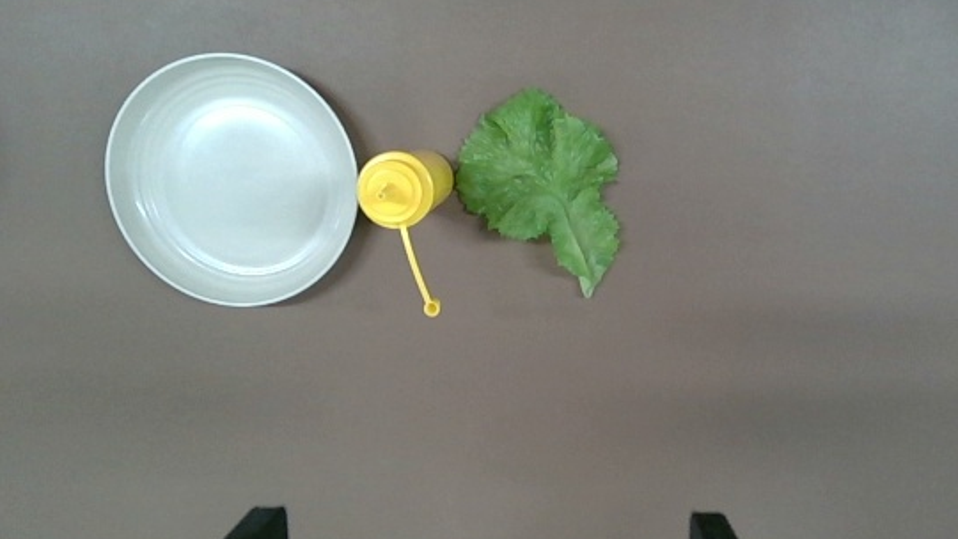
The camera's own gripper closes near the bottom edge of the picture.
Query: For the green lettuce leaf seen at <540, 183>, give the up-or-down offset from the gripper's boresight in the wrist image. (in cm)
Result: 9.0 cm up.
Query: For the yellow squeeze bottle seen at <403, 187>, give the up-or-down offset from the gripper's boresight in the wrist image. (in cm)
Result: 8.5 cm up.
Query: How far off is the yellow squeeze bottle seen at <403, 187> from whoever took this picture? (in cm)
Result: 41.4 cm.
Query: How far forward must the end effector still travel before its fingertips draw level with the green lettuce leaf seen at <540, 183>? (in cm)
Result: 40.2 cm.
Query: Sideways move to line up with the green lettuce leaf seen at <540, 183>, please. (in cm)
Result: 1.5 cm right.
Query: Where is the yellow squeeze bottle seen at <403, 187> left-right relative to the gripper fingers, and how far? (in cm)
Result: 6.9 cm left.
